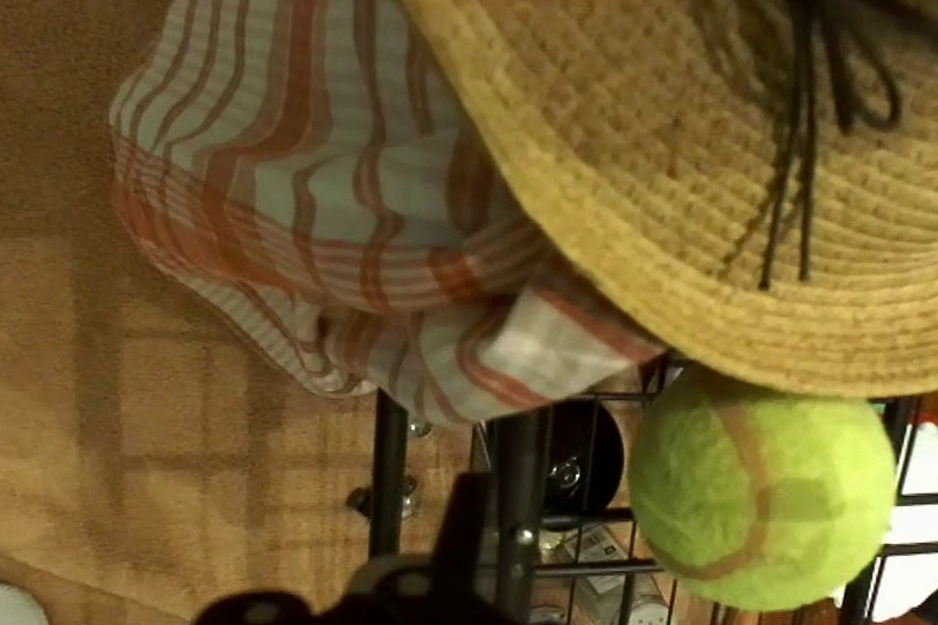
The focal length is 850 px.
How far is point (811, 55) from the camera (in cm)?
15.8
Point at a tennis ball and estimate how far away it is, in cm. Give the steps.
Position in the image: (763, 464)
Opposite edges: (629, 470), (888, 522)
Size in pixels = √((888 − 629)² + (522 − 470)²) = 264 px
Physical size ≈ 6.0 cm
Distance = focal length × physical size / size in pixels = 850 × 6.0 / 264 = 19.3 cm
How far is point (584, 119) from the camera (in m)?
0.15
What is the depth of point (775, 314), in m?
0.18
